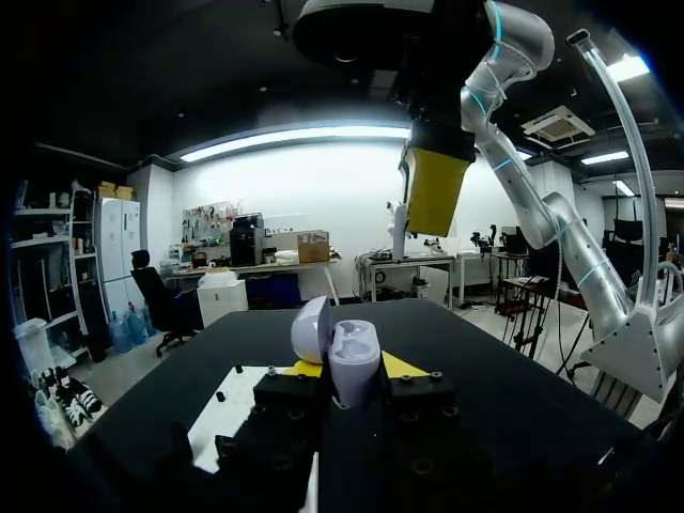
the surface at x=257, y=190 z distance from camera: 2.93 meters.
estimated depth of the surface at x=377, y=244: 3.13 meters.
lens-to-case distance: 0.10 meters.
